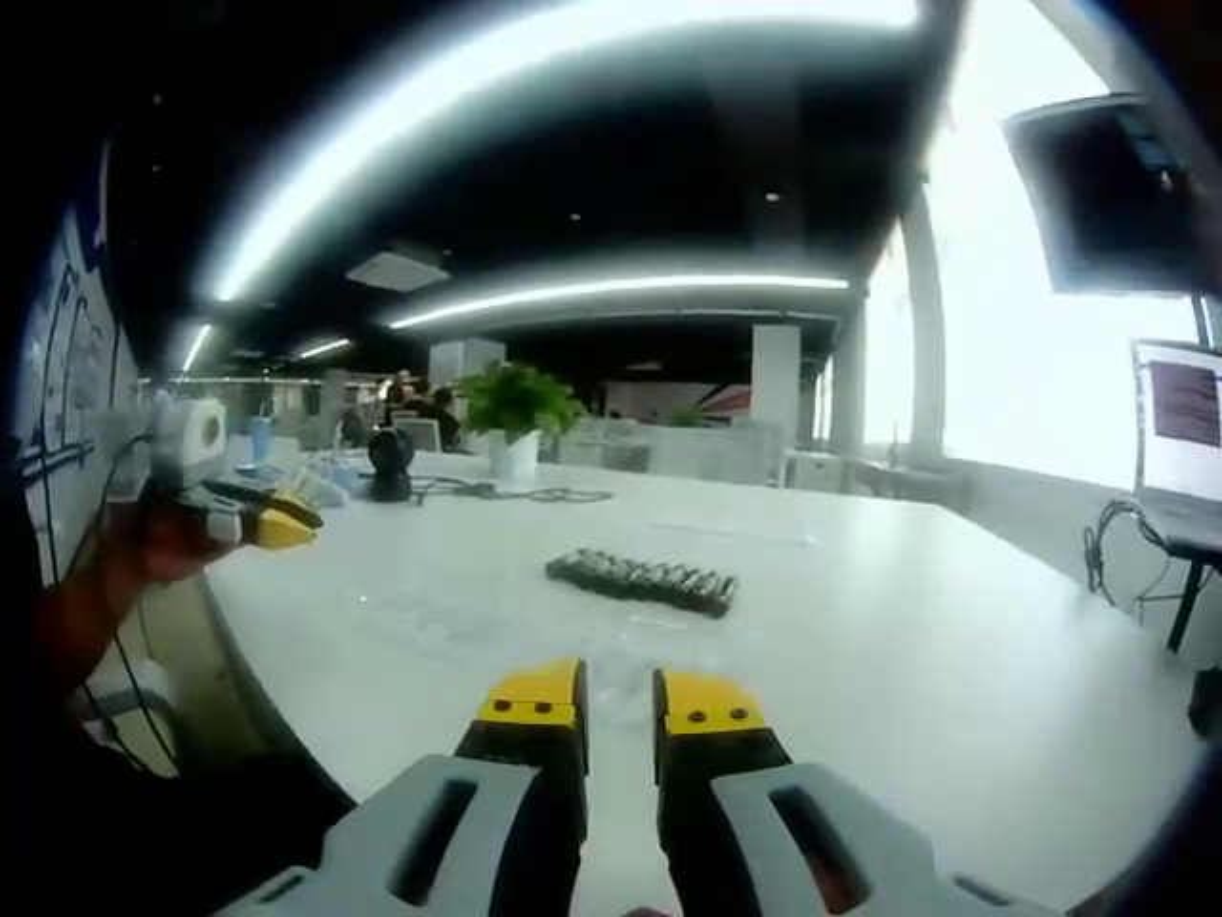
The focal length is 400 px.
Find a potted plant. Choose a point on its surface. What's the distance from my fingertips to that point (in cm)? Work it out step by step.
Where the fingertips would meet: at (663, 632), depth ≈ 12.8 cm
Potted plant: at (516, 402), depth ≈ 99.6 cm
Ahead = object depth − fingertip depth = 99.6 − 12.8 = 86.8 cm
Right of the fingertips ≈ -30.3 cm
Down from the fingertips ≈ -22.4 cm
Straight-line distance = √(ahead² + right² + down²) = √(86.8² + (-30.3)² + (-22.4)²) = 94.6 cm
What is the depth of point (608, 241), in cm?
353.3
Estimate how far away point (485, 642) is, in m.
0.256
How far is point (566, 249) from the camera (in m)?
3.672
